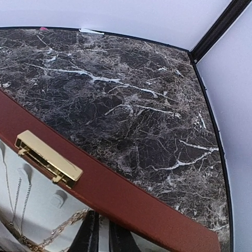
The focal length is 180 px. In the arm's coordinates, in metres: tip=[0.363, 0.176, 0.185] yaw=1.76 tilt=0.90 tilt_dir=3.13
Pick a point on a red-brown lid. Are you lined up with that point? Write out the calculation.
Red-brown lid: at (113, 194)
Spot straight below the gripper: (103, 217)
Gap right in the image ≈ 0.000 m
Gap up in the image ≈ 0.012 m
Image right, in the arm's axes = (cos(yaw), sin(yaw)) = (cos(1.76), sin(1.76)) = (-0.188, 0.982)
Image up, in the arm's axes = (-sin(yaw), cos(yaw)) = (-0.982, -0.188)
Move = gap right × image right + gap up × image up = 0.000 × (-0.188, 0.982) + 0.012 × (-0.982, -0.188) = (-0.012, -0.002) m
Target = tip + move = (0.363, 0.176) + (-0.012, -0.002) = (0.351, 0.174) m
Length of the move = √((-0.012)² + (-0.002)²) = 0.012 m
Lined up (within 0.02 m)? 0.012 < 0.02, so yes
